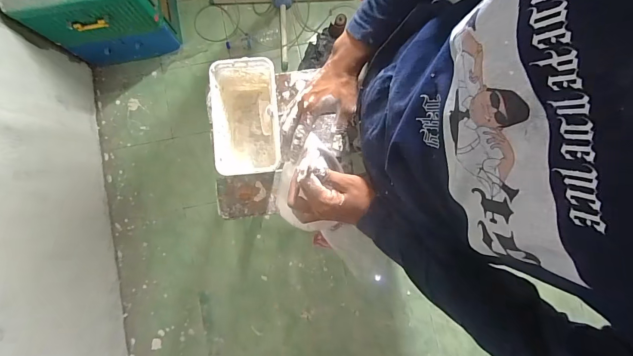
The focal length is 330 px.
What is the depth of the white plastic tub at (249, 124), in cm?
63.2
